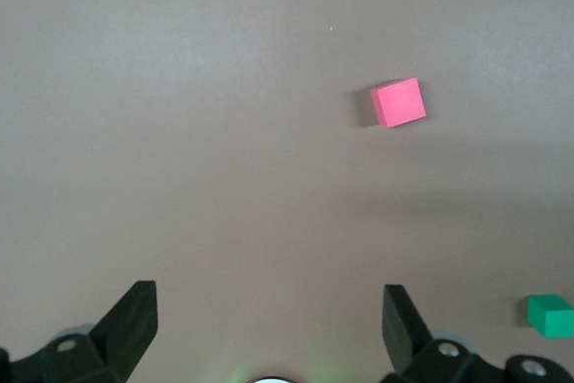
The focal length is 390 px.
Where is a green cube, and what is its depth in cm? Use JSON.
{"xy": [550, 315], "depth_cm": 63.0}
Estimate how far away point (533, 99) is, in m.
0.612
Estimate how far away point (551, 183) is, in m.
0.636
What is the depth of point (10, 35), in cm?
62.0
